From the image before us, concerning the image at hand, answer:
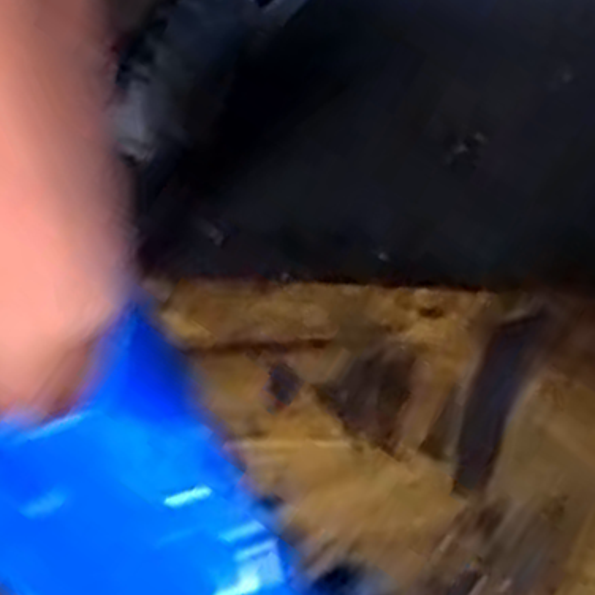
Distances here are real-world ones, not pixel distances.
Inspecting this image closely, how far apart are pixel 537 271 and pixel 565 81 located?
0.129m

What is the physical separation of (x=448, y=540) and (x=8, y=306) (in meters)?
0.354

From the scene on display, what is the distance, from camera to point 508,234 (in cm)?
70.6

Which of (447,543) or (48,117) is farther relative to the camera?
(447,543)

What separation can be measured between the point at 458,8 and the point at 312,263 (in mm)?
195

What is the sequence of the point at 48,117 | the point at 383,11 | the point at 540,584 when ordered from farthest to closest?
1. the point at 383,11
2. the point at 540,584
3. the point at 48,117

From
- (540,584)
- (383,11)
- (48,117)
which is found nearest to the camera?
(48,117)

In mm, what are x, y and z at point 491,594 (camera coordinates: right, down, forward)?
(96, 148, 626)

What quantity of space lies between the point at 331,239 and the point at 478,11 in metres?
0.181

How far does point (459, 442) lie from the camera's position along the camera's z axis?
654 mm

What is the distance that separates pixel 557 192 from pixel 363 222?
11.4cm

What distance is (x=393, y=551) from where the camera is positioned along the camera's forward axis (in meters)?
0.627

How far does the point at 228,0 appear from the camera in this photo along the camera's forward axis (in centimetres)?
63.8

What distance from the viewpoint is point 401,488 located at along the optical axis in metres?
0.639

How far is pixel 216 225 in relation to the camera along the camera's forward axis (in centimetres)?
68.7

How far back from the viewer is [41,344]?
1.139 ft

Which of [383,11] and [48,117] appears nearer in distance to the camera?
[48,117]

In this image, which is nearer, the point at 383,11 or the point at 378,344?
the point at 378,344

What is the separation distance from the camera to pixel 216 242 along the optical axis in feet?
2.245

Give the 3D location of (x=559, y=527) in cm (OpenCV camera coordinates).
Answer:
(13.4, 11.8, 64.6)

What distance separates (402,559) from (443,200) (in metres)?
0.211

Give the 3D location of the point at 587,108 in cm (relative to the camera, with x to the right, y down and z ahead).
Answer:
(17.2, -11.3, 73.7)

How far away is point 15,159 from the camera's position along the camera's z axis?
33.3cm
